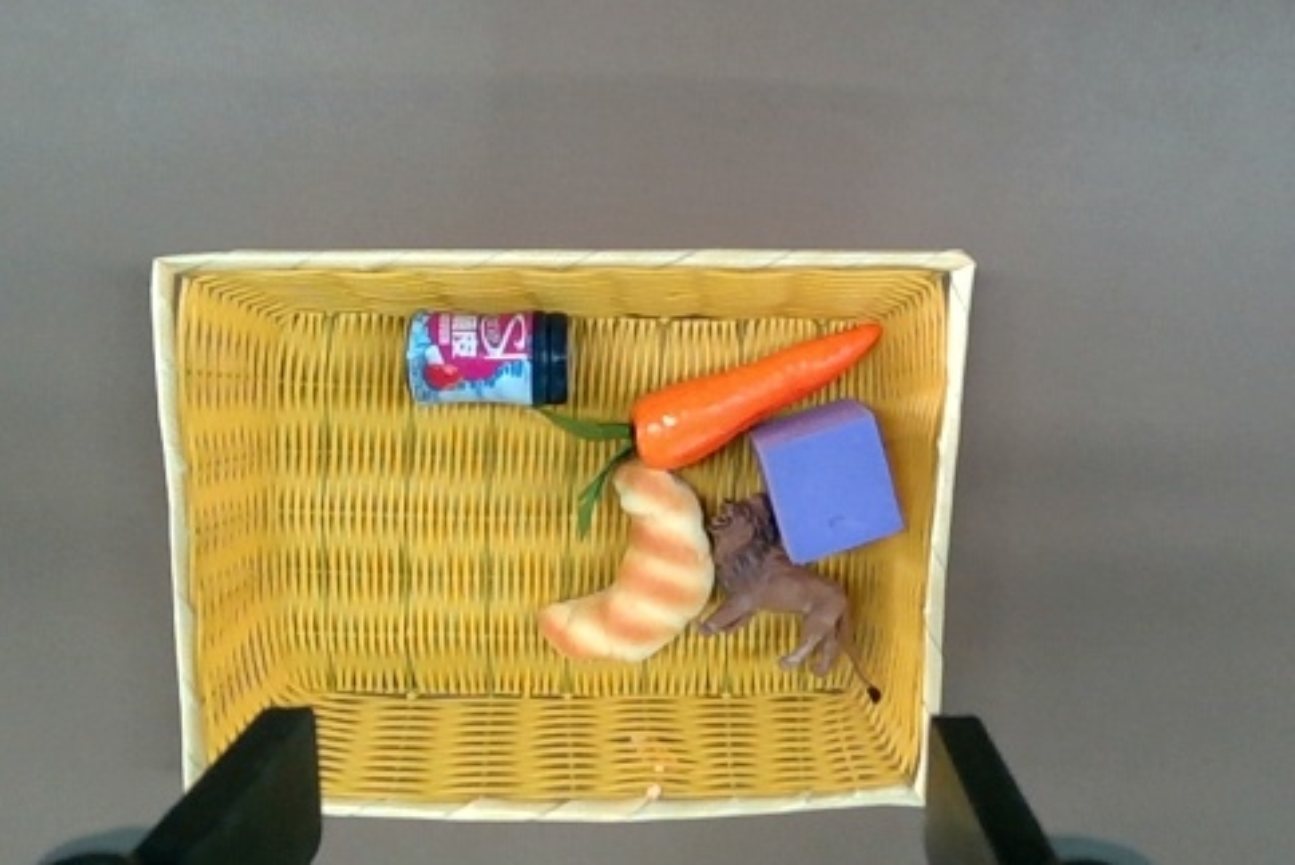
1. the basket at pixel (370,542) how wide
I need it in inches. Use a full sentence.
For the basket at pixel (370,542), the width is 15.1 inches.
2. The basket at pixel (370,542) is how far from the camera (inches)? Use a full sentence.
The camera depth at the basket at pixel (370,542) is 22.4 inches.
